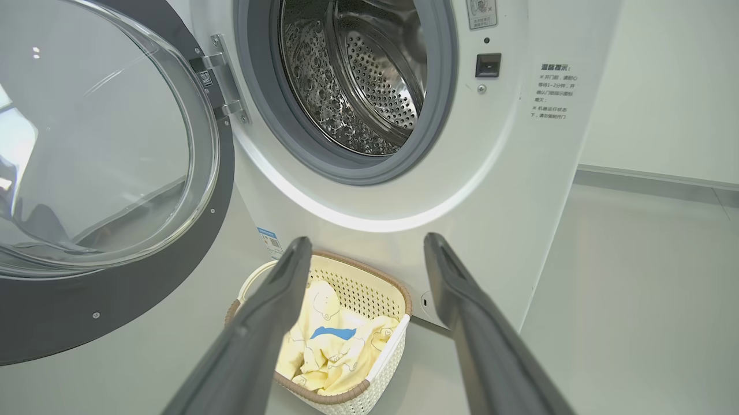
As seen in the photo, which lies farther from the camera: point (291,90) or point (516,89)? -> point (291,90)
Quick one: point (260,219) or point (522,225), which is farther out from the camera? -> point (260,219)
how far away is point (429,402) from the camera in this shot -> ~17.7 in
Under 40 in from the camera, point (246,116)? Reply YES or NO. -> YES
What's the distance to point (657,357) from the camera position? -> ~17.6 in
